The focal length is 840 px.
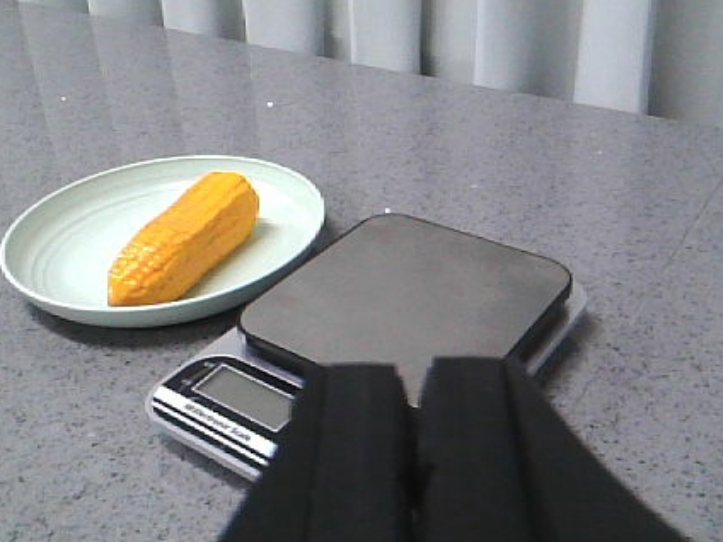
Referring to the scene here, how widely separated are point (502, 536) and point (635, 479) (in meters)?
0.323

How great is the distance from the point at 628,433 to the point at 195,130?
477 mm

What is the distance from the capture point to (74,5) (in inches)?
42.91

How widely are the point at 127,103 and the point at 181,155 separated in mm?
200

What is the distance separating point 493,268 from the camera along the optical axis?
458 millimetres

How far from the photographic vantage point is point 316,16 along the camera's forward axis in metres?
0.898

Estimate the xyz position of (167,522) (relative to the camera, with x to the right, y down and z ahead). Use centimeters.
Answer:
(-8.1, 10.5, 37.0)

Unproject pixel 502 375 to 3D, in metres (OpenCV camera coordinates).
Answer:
(0.017, 0.013, 0.102)

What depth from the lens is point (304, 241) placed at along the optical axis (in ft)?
1.792

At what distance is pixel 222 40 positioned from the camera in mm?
972

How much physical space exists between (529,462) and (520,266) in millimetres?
379

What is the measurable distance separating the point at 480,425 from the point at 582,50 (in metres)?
0.707

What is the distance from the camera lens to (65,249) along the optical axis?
1.867 feet

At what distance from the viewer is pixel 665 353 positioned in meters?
0.447

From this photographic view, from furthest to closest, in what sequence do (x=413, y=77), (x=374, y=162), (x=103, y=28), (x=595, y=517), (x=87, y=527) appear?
(x=103, y=28), (x=413, y=77), (x=374, y=162), (x=87, y=527), (x=595, y=517)

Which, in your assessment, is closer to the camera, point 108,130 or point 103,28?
point 108,130

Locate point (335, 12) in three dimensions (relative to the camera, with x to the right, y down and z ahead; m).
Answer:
(-0.029, -0.281, 0.897)

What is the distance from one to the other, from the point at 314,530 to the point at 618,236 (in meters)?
0.505

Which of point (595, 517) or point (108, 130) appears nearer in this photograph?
point (595, 517)

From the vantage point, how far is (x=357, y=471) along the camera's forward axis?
86 mm

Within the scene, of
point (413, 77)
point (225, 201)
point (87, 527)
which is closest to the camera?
point (87, 527)

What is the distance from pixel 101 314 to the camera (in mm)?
465

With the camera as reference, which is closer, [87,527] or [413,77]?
[87,527]
